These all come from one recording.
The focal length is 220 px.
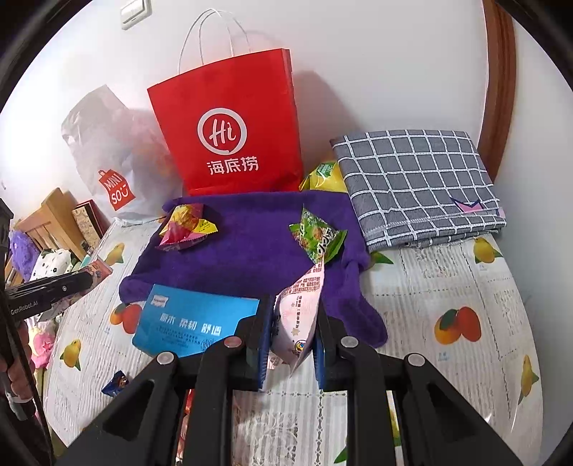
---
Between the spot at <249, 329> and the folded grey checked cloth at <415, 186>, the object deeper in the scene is the folded grey checked cloth at <415, 186>.
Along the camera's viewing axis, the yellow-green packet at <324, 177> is 370 mm out.
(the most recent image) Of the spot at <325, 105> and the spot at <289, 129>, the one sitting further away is the spot at <325, 105>.
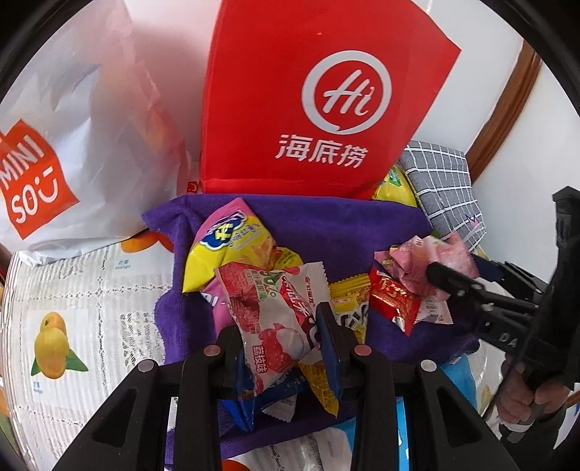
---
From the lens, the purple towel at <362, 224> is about 276 mm away.
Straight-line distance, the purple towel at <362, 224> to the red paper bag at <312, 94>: 179 mm.
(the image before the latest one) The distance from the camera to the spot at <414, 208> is 310 mm.
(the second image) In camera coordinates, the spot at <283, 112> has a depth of 152 mm.
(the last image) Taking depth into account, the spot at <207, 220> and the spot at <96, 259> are 130 mm apart.
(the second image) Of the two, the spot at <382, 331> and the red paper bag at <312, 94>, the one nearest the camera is the red paper bag at <312, 94>.
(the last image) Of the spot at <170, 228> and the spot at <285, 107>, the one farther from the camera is the spot at <170, 228>.
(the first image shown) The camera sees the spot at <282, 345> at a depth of 96 mm.
